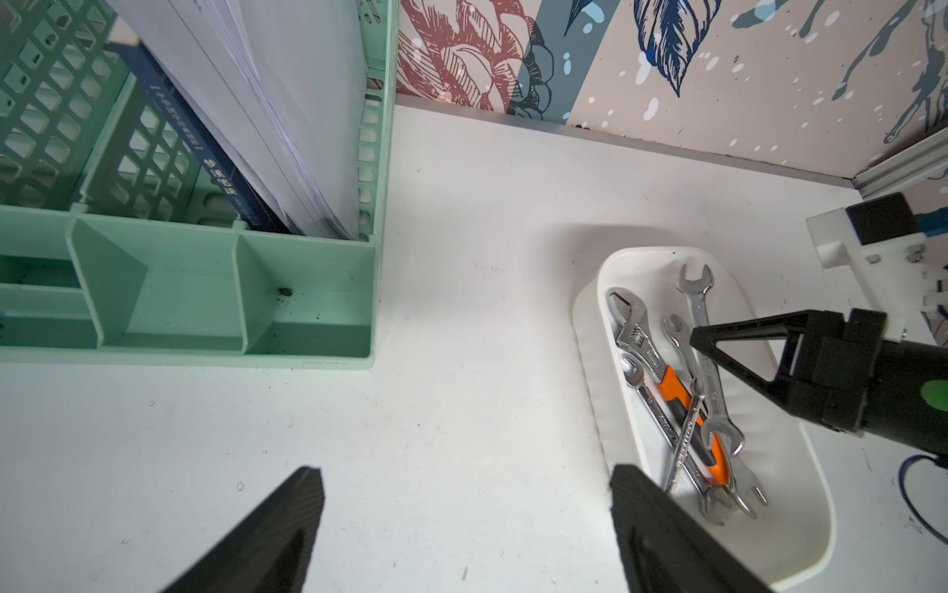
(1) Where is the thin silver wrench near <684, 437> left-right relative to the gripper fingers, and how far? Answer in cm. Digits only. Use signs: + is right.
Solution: 20.0
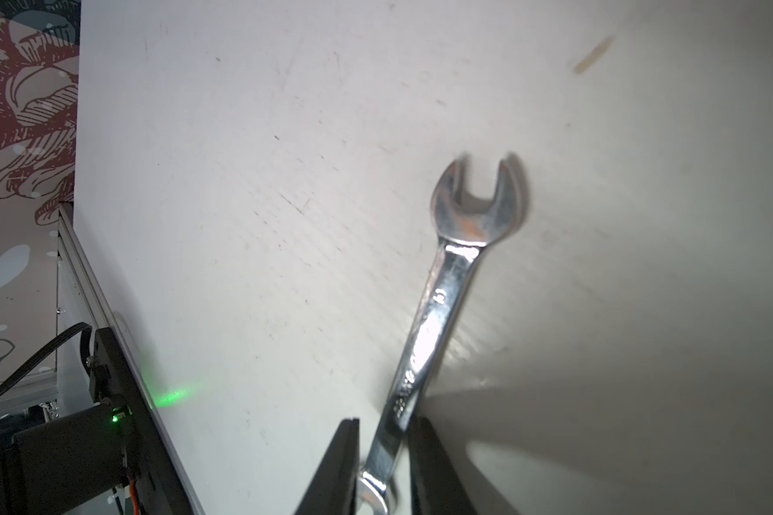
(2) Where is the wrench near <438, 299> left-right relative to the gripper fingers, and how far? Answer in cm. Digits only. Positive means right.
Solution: 1.6
